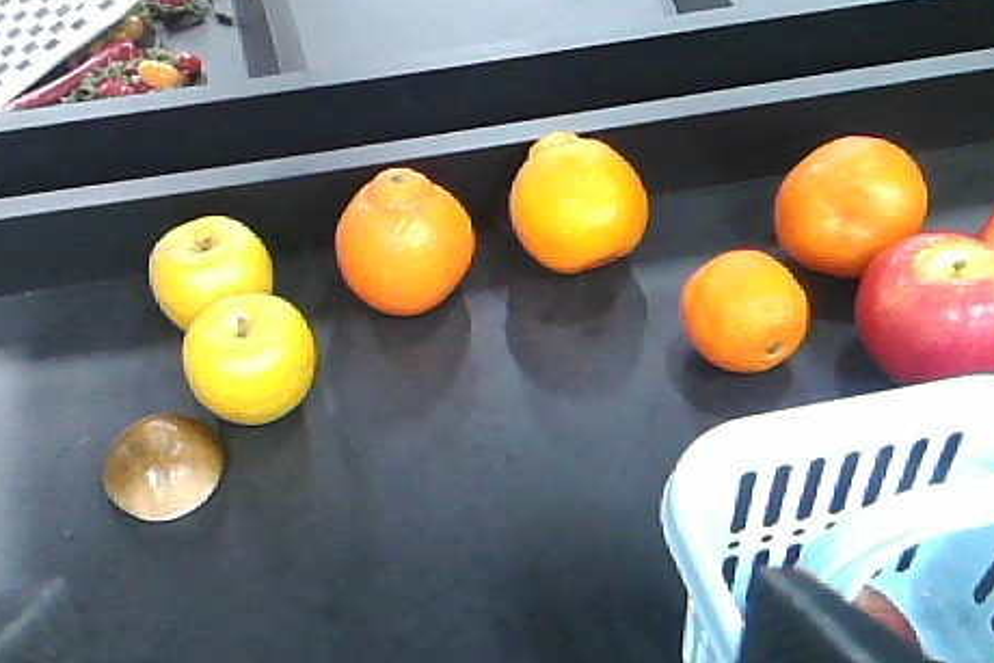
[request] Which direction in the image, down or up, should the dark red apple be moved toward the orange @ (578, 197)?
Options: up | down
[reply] up
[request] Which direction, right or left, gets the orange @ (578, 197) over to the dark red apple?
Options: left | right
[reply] right
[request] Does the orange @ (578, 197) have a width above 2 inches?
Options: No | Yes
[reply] Yes
